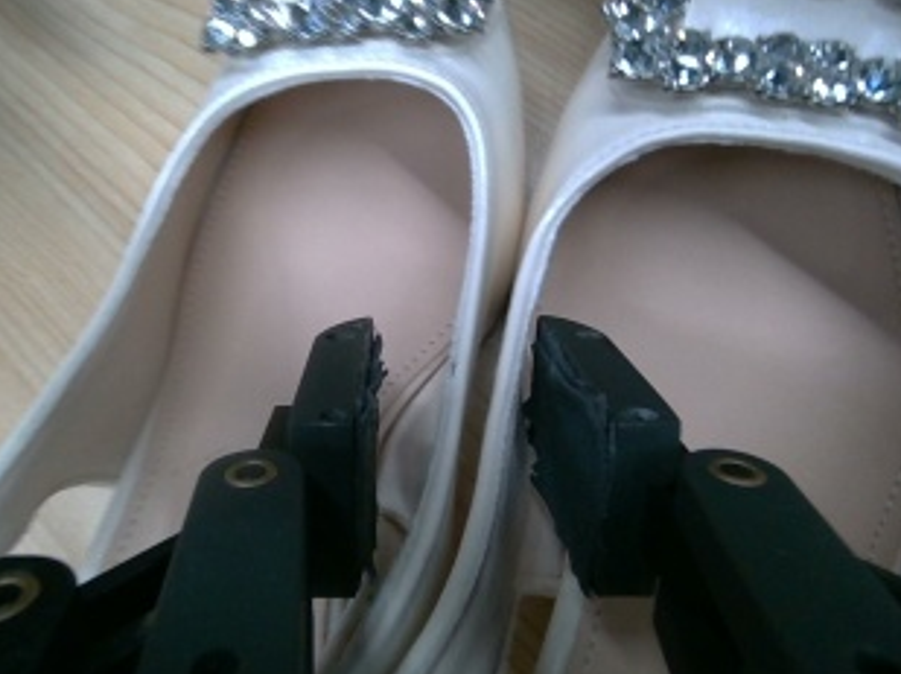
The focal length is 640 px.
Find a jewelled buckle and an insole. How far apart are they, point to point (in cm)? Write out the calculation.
Jewelled buckle: at (444, 18), depth ≈ 10.1 cm
Insole: at (333, 217), depth ≈ 14.9 cm
Offset across the image ≈ 3.2 cm
Depth offset = 14.9 − 10.1 = 4.8 cm
Total distance = √(offset across the image² + depth offset²) = √(3.2² + 4.8²) = 5.8 cm
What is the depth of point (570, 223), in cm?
12.9
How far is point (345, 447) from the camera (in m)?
0.074
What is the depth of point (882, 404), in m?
0.122
